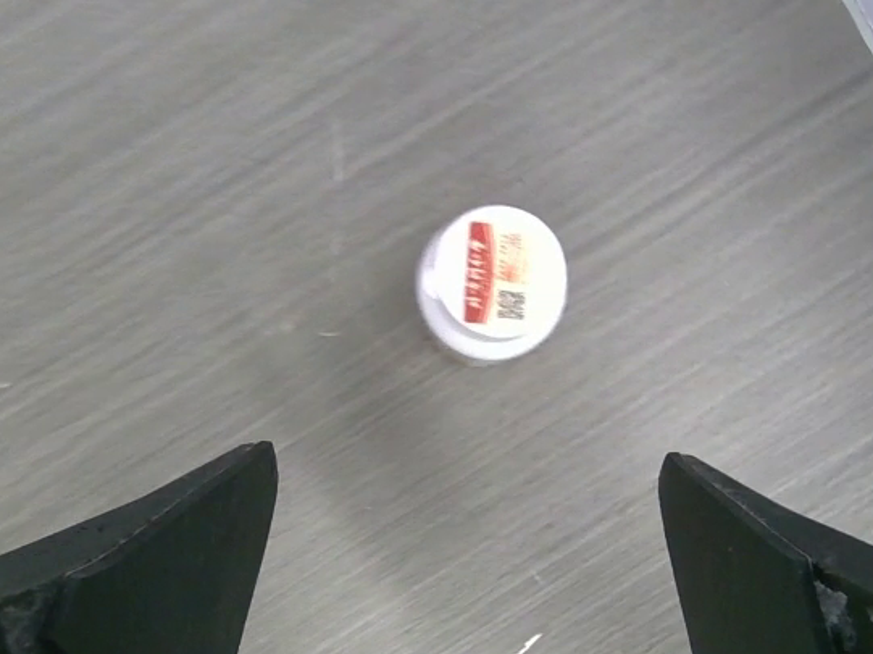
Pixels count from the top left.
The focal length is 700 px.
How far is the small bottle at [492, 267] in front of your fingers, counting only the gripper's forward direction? Approx. 3.1 in.
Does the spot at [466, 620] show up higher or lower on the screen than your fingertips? Lower.
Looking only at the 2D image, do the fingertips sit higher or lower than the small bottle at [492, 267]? Lower.
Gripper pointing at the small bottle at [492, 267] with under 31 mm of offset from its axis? yes
